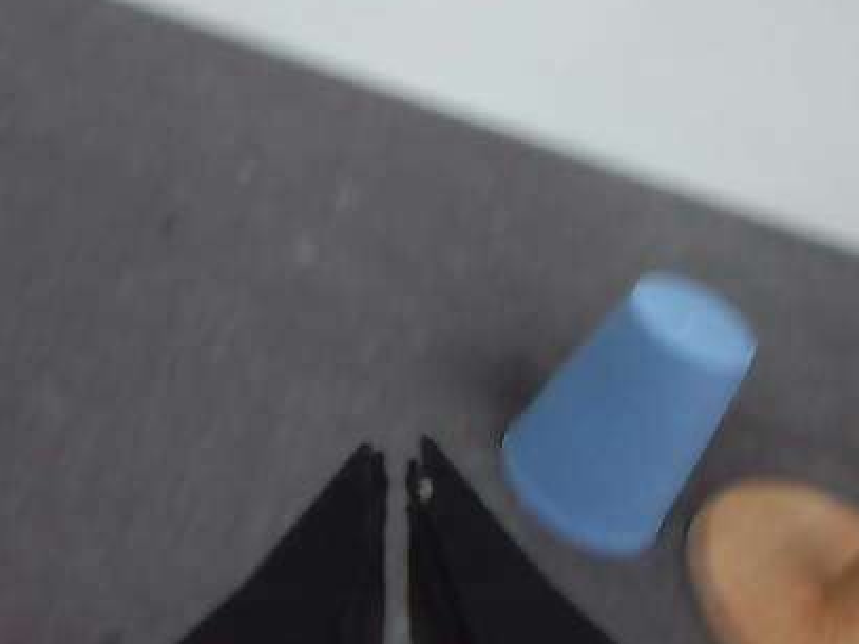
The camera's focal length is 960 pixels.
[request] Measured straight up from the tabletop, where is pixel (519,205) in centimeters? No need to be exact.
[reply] 0cm
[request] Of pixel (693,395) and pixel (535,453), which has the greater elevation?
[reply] pixel (693,395)
